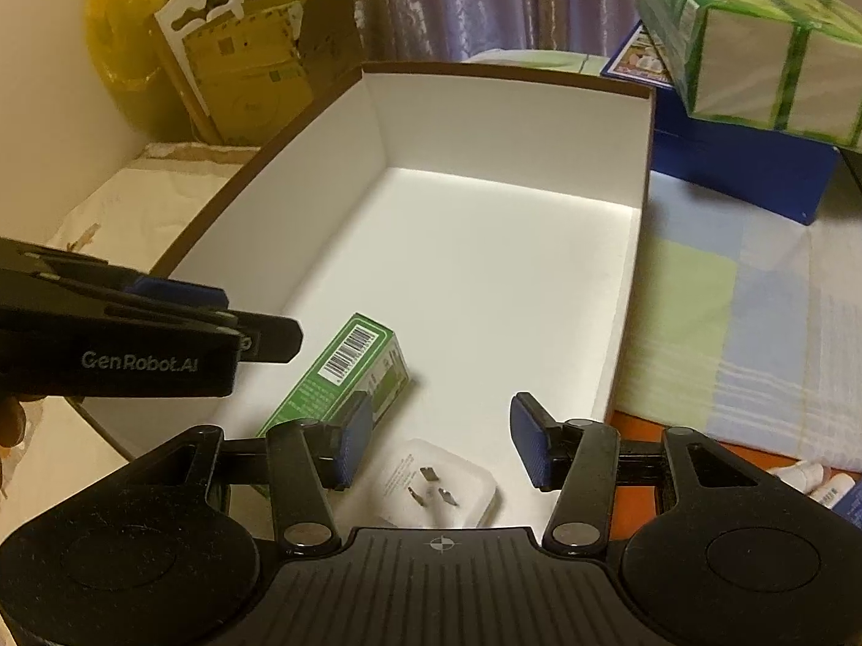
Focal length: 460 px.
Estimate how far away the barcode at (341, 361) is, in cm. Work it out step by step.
True size ≈ 3.7 cm
Edge pixels: (327, 380), (368, 329)
Size in the image = √((368 − 327)² + (380 − 329)²) = 65 px
Distance from the camera = focal length × true size / size in the image = 460 × 3.7 / 65 = 26.2 cm
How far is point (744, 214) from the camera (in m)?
0.344
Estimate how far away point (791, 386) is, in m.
0.242
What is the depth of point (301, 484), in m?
0.070
